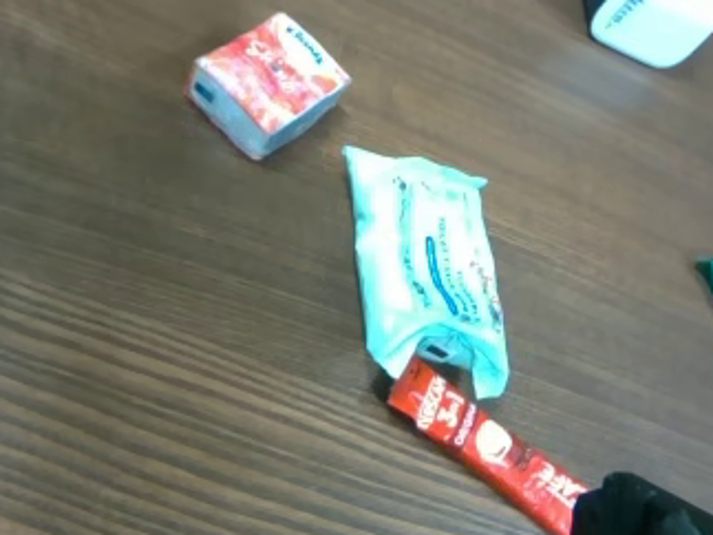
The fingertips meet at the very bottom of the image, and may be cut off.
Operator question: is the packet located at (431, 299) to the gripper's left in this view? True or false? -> False
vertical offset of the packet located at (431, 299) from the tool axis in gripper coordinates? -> Down 8.2 centimetres
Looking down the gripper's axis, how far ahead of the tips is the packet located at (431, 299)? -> Approx. 20.2 centimetres
